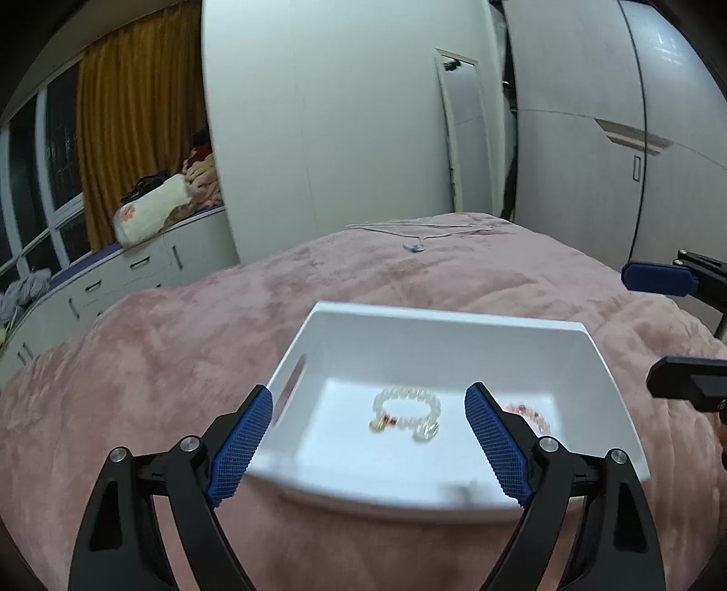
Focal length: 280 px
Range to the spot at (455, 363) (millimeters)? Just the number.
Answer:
277
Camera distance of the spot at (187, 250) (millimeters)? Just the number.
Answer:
1191
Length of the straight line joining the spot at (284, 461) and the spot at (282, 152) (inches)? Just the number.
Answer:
44.3
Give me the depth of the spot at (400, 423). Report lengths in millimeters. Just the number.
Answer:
272
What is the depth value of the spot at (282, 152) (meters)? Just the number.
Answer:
0.950
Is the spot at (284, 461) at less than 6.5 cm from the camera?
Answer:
no
